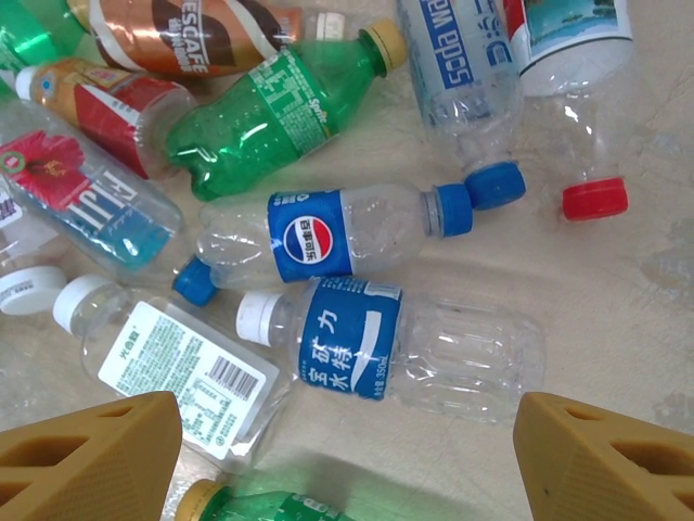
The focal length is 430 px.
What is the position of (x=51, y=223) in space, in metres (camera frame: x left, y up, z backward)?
(0.175, 0.021, -0.253)

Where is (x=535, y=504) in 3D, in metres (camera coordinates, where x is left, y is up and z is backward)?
(-0.039, -0.050, -0.086)

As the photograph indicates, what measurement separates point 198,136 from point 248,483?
21.7 centimetres

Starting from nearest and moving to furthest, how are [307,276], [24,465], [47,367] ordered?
[24,465] < [307,276] < [47,367]

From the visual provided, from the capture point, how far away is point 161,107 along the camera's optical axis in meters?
0.26

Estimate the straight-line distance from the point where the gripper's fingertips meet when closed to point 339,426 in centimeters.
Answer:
18.6

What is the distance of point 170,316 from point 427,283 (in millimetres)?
159

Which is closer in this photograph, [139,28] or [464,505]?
[464,505]

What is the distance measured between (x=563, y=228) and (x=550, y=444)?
0.714 ft

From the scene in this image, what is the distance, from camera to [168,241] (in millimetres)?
267

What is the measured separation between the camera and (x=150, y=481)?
0.08m

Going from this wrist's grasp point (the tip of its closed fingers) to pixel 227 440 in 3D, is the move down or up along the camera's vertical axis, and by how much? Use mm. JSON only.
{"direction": "down", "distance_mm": 66}

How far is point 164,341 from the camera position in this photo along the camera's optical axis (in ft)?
0.82

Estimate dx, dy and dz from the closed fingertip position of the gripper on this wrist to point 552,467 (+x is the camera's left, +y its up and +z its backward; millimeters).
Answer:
(-38, -5, 15)

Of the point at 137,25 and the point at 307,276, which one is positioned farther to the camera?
the point at 137,25

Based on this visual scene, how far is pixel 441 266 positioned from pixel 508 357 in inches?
3.30

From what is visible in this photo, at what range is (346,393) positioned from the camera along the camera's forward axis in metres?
0.22

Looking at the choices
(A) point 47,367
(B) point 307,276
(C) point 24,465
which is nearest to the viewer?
(C) point 24,465

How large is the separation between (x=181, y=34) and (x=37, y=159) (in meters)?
0.12

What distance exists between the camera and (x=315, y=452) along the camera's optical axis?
0.27 metres

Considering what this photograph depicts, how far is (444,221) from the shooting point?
24.0 cm

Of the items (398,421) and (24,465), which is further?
(398,421)

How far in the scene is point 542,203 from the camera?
27.1cm

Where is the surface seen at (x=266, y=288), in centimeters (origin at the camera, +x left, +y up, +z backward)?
(4.6, -1.8, -25.3)

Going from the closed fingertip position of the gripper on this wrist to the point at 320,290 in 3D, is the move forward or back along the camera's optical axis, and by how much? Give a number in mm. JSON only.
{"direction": "forward", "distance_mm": 133}

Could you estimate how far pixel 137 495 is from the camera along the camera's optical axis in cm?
7.8
